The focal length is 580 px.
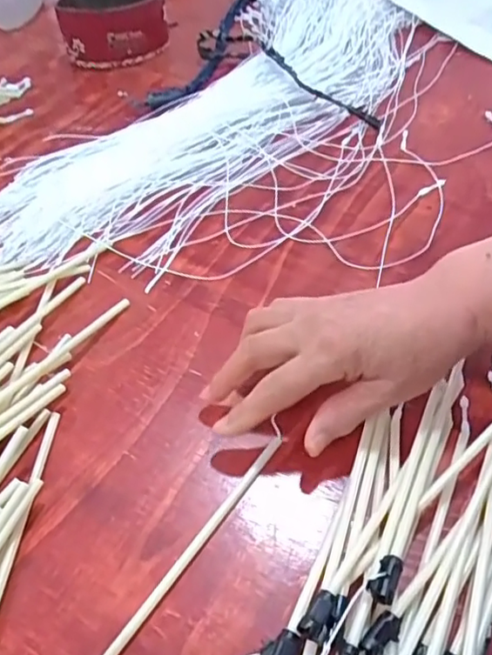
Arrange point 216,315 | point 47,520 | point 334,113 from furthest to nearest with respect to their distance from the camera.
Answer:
point 334,113
point 216,315
point 47,520

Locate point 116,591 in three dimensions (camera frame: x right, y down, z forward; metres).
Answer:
(-0.072, 0.147, 0.311)

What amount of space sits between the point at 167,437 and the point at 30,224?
23.7 cm

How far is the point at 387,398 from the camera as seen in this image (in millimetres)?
334

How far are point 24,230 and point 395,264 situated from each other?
30.8 cm

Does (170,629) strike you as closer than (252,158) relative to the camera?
Yes

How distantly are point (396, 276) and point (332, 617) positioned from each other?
27.6cm

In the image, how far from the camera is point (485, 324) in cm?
32.7

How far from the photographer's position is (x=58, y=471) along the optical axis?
1.182 ft

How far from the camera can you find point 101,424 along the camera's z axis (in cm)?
38.1

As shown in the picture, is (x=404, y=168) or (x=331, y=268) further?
(x=404, y=168)

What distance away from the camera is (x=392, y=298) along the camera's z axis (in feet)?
1.128

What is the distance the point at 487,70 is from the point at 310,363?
0.496m

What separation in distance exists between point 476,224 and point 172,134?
0.945 feet

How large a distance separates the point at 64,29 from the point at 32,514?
1.855 ft

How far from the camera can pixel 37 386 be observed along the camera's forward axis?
14.95 inches

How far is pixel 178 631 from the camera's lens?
0.299 m

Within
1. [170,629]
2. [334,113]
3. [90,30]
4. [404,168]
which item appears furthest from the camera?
[90,30]

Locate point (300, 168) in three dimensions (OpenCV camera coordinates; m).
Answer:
(0.051, -0.147, 0.554)

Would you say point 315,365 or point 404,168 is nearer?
point 315,365

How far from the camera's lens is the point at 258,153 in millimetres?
567

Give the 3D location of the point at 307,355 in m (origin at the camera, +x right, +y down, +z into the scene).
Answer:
(0.034, 0.016, 0.326)

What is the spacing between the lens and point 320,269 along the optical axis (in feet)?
1.552
